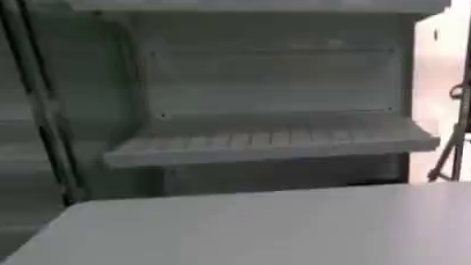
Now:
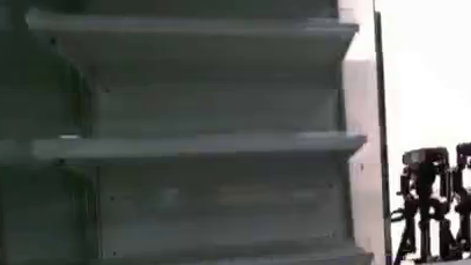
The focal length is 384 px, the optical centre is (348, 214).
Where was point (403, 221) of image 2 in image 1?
[466, 99]
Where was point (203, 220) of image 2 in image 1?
[251, 83]
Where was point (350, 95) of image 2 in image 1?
out of view
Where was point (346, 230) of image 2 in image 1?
[403, 103]
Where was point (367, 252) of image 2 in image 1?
[433, 137]
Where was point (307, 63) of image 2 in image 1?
out of view
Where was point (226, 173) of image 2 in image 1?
[275, 28]
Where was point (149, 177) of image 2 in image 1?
[191, 30]
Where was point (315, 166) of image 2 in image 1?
[376, 25]
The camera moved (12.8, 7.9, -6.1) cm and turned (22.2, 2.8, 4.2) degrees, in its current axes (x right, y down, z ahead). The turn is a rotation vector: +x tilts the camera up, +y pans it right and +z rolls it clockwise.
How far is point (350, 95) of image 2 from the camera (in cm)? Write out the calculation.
Same point in image 1: out of view, so can't triangulate
Depth: about 155.6 cm
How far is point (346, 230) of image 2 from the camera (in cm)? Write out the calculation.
Same point in image 1: (403, 103)
Lens distortion: small
Corrected for the turn = (403, 103) rotated by (-22.2, -2.8, -4.2) degrees = (380, 252)
Parallax in x = 380 - 346 = 34 px
Pixels from centre = 380 - 348 = 32 px
Depth = (focal length * move right - pixels from centre * move ahead) / parallax = (384 * 12.8 - 32 * (-6.1)) / 34 = (4915.2 - (-195.2)) / 34 = 5110.4 / 34 = 150.3 cm
